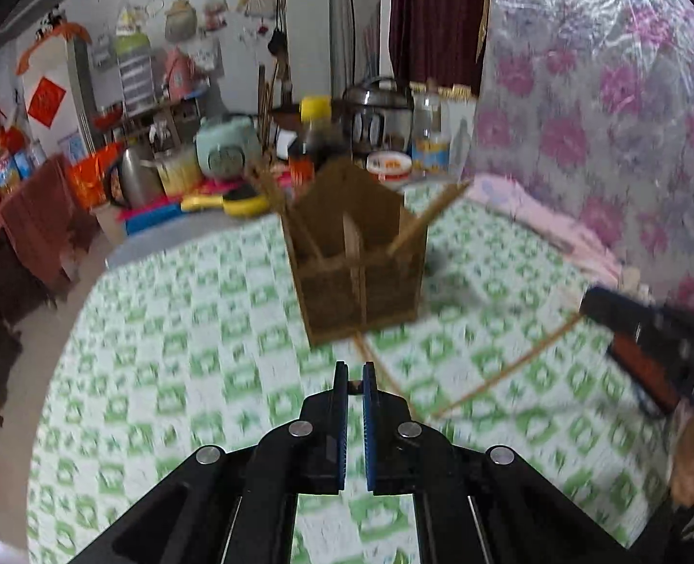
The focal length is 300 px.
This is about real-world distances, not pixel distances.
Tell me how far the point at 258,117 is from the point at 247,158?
0.483 ft

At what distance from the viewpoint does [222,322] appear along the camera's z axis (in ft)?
1.286

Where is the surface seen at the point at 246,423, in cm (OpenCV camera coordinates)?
(-10.7, 14.6, 27.3)

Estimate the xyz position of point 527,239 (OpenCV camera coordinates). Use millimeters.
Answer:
(365, -91, 523)

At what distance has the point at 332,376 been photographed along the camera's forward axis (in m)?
0.320

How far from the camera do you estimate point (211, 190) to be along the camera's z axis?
0.846m

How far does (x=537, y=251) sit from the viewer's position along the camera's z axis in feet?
1.600

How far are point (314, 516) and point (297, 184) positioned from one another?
340 mm

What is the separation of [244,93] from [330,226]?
7.454ft

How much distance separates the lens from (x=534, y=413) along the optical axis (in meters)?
0.254

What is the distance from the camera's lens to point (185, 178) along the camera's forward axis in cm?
84.3

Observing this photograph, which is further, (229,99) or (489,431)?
(229,99)

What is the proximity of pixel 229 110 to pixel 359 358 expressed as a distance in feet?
7.815

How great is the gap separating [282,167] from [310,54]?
152.2 cm

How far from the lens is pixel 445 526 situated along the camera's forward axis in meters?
0.043

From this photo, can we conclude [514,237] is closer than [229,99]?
Yes

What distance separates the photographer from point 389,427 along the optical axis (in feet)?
0.263

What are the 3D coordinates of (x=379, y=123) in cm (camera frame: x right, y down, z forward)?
(9.9, -50.7, 85.2)

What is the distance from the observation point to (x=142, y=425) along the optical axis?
0.852 feet

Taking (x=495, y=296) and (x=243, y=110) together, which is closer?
(x=495, y=296)

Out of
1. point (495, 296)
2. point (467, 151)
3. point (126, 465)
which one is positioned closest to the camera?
point (126, 465)

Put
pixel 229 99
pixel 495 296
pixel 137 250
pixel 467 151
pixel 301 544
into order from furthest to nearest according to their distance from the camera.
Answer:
pixel 229 99 > pixel 467 151 > pixel 137 250 > pixel 495 296 > pixel 301 544

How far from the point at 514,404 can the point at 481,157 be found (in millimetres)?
669
